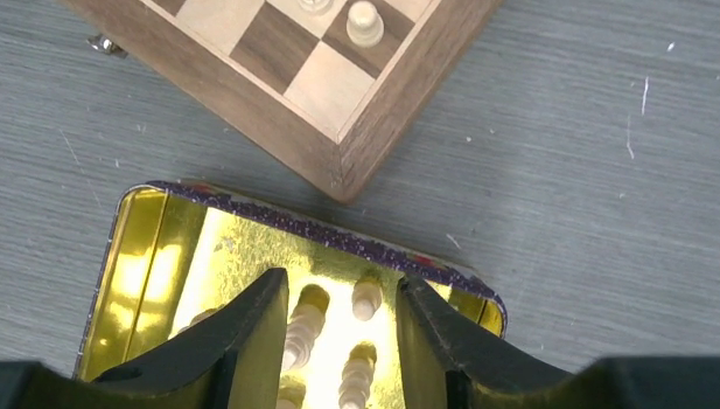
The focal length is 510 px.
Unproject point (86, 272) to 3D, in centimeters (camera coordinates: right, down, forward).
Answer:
(-14.8, 3.7, 26.7)

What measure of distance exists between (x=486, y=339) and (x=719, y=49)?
0.23m

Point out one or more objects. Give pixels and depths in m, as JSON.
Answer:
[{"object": "tray", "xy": [140, 274], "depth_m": 0.252}]

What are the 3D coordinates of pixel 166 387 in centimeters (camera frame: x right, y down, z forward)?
(-2.5, 2.3, 6.3)

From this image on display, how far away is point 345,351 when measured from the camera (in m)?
0.26

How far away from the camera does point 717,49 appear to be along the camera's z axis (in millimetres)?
243

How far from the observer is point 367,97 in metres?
0.23

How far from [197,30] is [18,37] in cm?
11.0

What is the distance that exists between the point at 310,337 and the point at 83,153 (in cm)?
15.6

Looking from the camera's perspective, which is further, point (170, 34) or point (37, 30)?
point (37, 30)

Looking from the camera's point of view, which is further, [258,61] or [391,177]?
[391,177]

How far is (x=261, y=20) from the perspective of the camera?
22.9 centimetres

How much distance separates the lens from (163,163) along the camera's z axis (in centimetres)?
26.1

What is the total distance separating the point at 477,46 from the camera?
0.25 m

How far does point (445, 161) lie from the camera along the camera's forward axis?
0.25 metres

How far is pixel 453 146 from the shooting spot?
0.828ft

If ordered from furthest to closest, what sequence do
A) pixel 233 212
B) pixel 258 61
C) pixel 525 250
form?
pixel 525 250
pixel 258 61
pixel 233 212

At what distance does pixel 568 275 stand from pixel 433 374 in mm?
196
